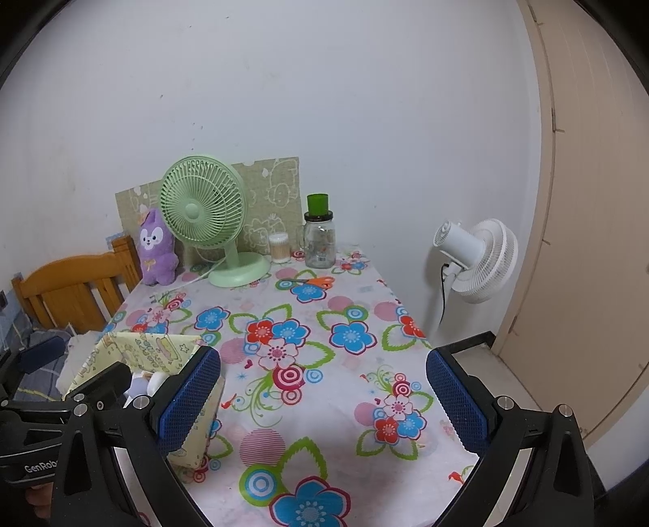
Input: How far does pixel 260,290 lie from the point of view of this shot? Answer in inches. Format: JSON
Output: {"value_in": 22.3}
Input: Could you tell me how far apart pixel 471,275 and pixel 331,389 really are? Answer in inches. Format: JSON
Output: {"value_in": 23.1}
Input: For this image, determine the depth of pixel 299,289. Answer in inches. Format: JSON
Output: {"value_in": 22.1}
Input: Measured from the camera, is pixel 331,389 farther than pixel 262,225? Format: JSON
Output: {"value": false}
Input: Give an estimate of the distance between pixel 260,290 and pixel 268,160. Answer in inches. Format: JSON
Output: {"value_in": 14.0}
